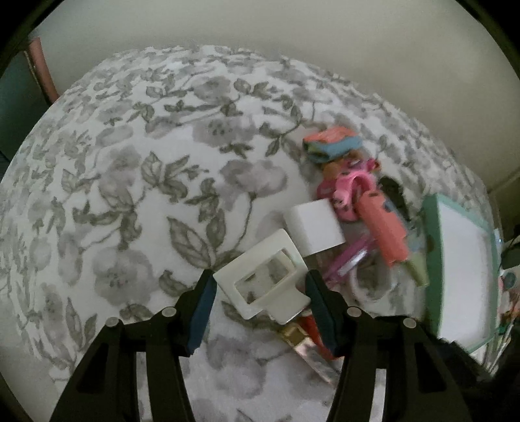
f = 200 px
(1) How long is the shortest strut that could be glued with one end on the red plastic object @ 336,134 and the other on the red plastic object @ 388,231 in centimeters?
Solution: 7.5
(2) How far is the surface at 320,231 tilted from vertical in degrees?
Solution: 88
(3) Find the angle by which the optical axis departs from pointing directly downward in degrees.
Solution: 24
